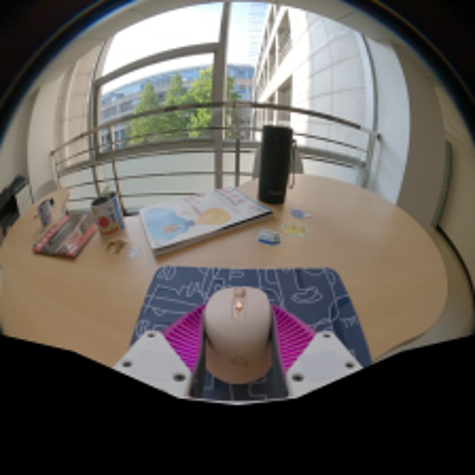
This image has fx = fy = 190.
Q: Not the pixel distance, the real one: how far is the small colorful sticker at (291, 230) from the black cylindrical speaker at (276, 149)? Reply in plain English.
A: Just about 204 mm.
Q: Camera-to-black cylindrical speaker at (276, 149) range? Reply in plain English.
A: 418 mm or so.
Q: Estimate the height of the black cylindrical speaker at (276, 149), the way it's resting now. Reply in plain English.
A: It stands 198 mm high.
